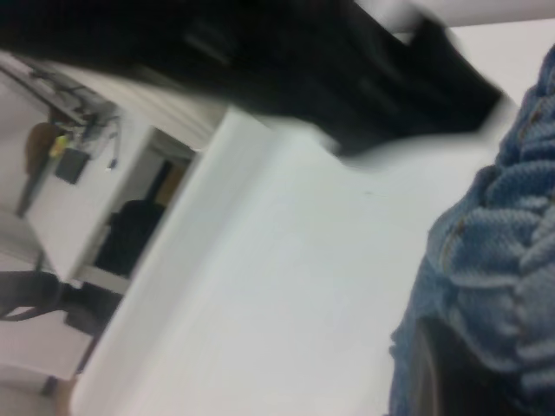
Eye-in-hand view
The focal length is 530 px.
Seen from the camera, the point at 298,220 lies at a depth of 53.2 centimetres.
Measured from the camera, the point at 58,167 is 237.5 centimetres away.
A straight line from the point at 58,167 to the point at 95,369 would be 180.8 centimetres long.
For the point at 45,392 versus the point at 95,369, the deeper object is the point at 45,392.
